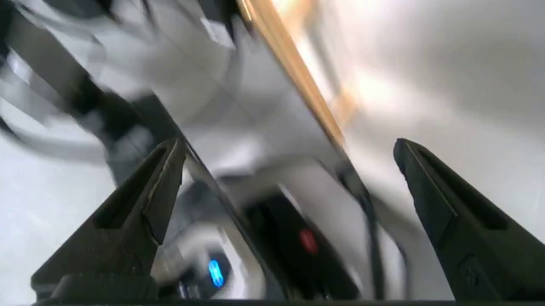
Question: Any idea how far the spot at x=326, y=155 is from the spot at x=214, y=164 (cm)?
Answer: 39.1 centimeters

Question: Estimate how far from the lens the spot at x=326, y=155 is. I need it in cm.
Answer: 85.6 centimeters

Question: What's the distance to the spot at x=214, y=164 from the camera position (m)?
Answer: 0.979 meters

